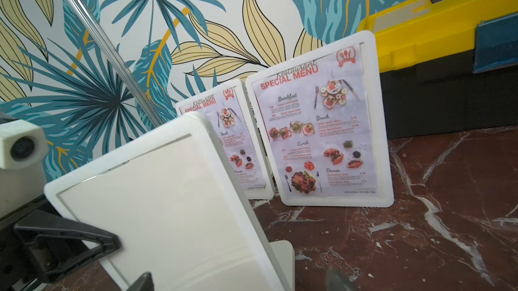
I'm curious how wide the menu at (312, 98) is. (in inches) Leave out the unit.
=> 5.5
